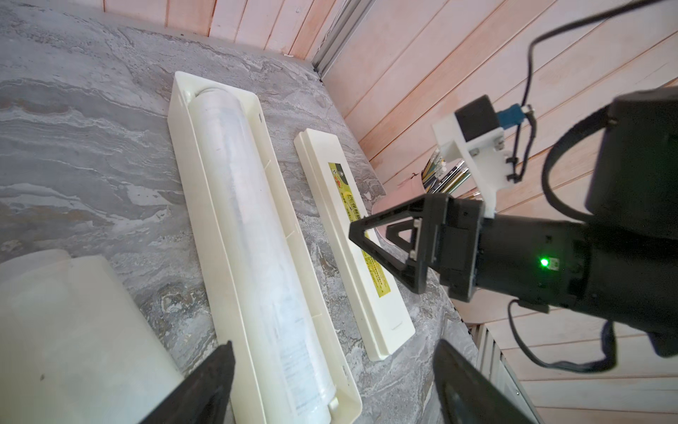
<question>How far into the scene is the open cream dispenser at pixel column 194, row 220, counting from the camera?
A) 232 mm
B) 426 mm</question>
<answer>A</answer>
<question>Estimate the straight-line distance from the gripper tips to the plastic wrap roll at pixel column 253, row 227.
A) 97 mm
B) 139 mm
C) 200 mm</question>
<answer>B</answer>
<question>left/right distance from the fingertips to the open cream dispenser at pixel column 194, row 220
A) right 135 mm
B) left 135 mm</question>
<answer>B</answer>
